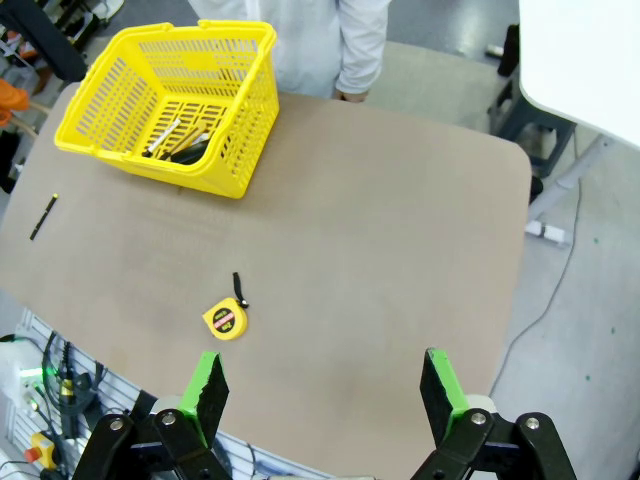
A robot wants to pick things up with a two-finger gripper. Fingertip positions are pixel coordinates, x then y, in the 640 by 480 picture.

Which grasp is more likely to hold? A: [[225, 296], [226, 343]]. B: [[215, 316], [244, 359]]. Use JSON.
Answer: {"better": "A", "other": "finger_hits_object"}

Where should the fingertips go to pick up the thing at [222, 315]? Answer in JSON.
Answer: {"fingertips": [[229, 346], [235, 292]]}

